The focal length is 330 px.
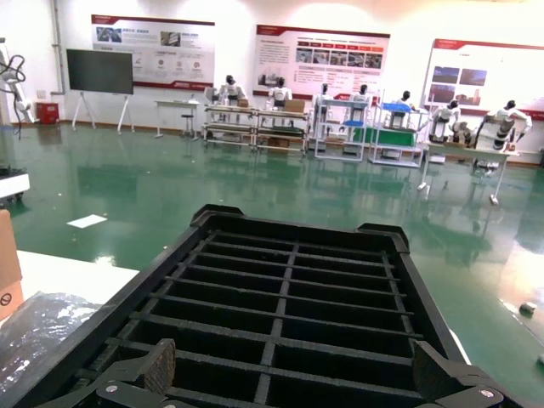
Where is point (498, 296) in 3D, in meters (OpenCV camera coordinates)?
(1.519, 0.609, 2.226)

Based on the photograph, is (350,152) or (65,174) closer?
(65,174)

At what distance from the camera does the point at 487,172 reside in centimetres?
597.3

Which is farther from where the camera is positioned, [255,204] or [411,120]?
[411,120]

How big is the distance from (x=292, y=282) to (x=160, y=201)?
310.5 centimetres

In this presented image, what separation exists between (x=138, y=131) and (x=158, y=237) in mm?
5129

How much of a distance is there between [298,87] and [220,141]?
181.7 cm

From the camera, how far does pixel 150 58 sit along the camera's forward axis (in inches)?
256.31

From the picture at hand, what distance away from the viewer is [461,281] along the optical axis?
2.365 meters

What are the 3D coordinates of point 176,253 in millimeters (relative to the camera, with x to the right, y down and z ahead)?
(-132, 64, 450)

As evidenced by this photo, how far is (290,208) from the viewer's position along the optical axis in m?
3.380

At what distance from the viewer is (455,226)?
342.1 cm

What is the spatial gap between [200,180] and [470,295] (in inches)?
120.52

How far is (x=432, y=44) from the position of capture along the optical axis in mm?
5701

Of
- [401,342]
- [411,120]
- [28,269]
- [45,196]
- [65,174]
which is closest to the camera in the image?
[401,342]

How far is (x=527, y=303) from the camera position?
2.149 meters

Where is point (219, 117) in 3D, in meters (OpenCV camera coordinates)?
(-1.034, -1.693, 6.373)

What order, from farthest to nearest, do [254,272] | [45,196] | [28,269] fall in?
[45,196] > [28,269] > [254,272]

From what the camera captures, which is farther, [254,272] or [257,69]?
[257,69]

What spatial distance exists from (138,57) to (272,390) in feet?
24.496

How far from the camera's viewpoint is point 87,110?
6628mm

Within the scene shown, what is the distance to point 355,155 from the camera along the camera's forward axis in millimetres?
6135

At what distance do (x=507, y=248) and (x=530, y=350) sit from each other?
151.3cm
